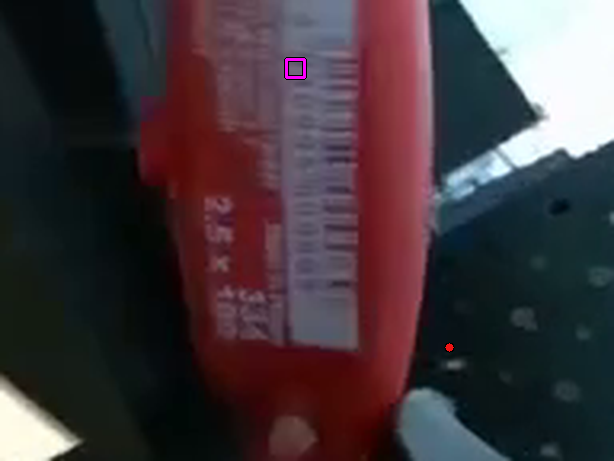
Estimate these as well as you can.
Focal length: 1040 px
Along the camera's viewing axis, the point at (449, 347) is 12.9 inches out.
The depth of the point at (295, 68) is 3.5 inches.
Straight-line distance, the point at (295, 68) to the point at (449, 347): 9.7 inches.
